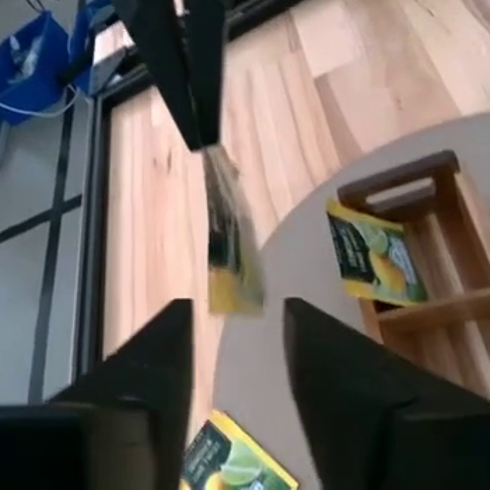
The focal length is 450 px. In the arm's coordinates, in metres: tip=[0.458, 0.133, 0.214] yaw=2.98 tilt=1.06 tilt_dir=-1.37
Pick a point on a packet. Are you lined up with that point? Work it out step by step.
Packet: pixel (227, 252)
Where the gripper would land if it went straight down: (421, 455)
Offset right in the image ≈ 0.000 m
Offset up in the image ≈ 0.018 m
Image right, in the arm's axes = (cos(yaw), sin(yaw)) = (cos(2.98), sin(2.98)) = (-0.987, 0.161)
Image up, in the arm's axes = (-sin(yaw), cos(yaw)) = (-0.161, -0.987)
Move = offset right * image right + offset up * image up = 0.000 * (-0.987, 0.161) + 0.018 * (-0.161, -0.987) = (-0.003, -0.018) m
New position = tip + move = (0.458, 0.133) + (-0.003, -0.018) = (0.455, 0.115) m
Distance to move = sqrt((-0.003)^2 + (-0.018)^2) = 0.018 m
Lined up (within 0.02 m)? 0.018 < 0.02, so yes
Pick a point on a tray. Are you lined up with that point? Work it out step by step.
Tray: pixel (448, 252)
Where the gripper would land if it went straight down: (421, 455)
Offset right in the image ≈ 0.049 m
Offset up in the image ≈ 0.113 m
Image right, in the arm's axes = (cos(yaw), sin(yaw)) = (cos(2.98), sin(2.98)) = (-0.987, 0.161)
Image up, in the arm's axes = (-sin(yaw), cos(yaw)) = (-0.161, -0.987)
Move = offset right * image right + offset up * image up = 0.049 * (-0.987, 0.161) + 0.113 * (-0.161, -0.987) = (-0.067, -0.104) m
New position = tip + move = (0.458, 0.133) + (-0.067, -0.104) = (0.391, 0.029) m
Distance to move = sqrt((-0.067)^2 + (-0.104)^2) = 0.124 m
Lined up (within 0.02 m)? 0.124 >= 0.02, so no
